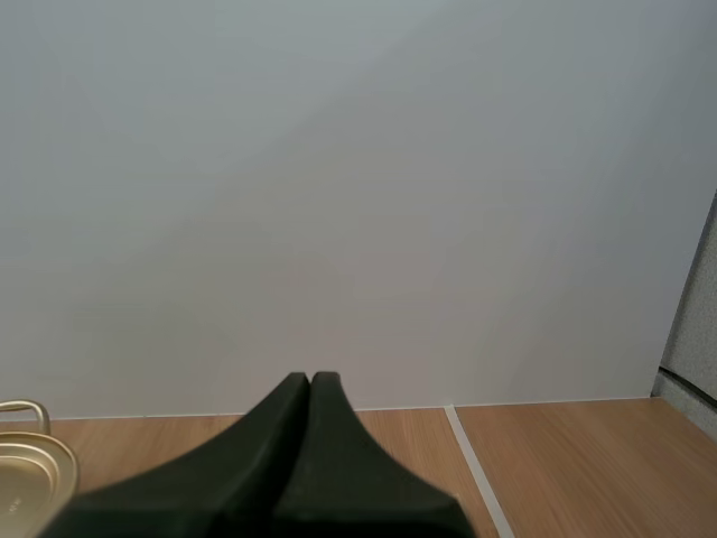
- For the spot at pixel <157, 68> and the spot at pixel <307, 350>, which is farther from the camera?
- The spot at pixel <307, 350>
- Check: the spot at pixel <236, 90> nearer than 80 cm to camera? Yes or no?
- Yes
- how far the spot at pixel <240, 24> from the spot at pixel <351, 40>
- About 9.2 cm
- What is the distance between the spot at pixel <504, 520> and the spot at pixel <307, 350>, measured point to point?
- About 24.6 cm
